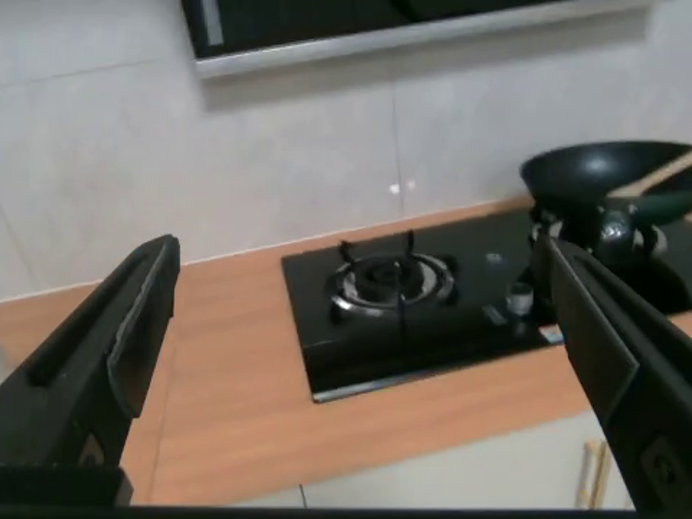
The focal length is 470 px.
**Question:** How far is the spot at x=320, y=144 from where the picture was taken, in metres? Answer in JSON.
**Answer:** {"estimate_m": 0.917}

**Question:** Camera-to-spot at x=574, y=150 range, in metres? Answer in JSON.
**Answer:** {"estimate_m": 0.930}

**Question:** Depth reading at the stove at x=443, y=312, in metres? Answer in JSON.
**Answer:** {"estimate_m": 0.719}

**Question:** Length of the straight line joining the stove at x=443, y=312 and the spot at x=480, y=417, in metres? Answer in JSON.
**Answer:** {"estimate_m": 0.194}

